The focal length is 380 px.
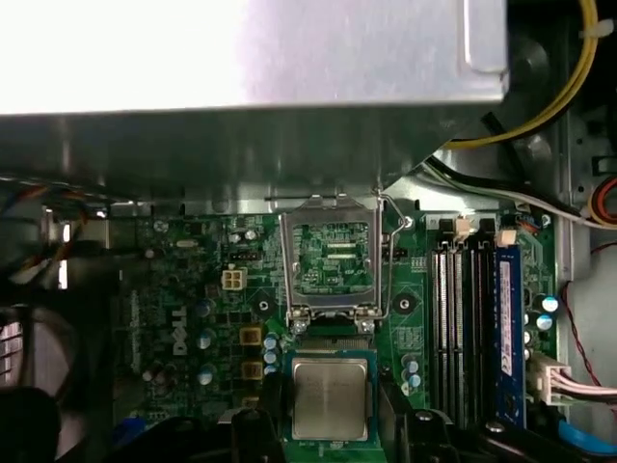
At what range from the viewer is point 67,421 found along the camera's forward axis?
140mm

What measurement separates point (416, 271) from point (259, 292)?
3.32 inches

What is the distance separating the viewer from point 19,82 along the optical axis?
65mm

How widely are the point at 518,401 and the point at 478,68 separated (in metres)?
0.17

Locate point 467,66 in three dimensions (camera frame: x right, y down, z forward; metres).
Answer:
(0.026, -0.028, 0.062)

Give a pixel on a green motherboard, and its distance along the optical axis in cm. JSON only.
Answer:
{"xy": [174, 280], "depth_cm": 20.7}

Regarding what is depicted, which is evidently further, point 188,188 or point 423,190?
point 423,190

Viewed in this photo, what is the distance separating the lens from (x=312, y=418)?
0.15 m

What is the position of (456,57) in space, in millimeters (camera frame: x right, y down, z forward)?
(24, -29, 62)

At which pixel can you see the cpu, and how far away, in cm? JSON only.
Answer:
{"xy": [330, 395], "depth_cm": 14.9}

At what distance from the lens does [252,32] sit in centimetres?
6.4

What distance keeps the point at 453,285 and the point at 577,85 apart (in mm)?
102

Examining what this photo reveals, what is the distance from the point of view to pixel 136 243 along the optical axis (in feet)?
0.68

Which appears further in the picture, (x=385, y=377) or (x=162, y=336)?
(x=162, y=336)

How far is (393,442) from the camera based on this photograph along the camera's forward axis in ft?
0.38

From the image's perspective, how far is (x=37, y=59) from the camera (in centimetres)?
6.5

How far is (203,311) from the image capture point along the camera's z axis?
0.671 feet

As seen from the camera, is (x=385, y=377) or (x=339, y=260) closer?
(x=385, y=377)

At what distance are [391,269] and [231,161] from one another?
12.0 centimetres
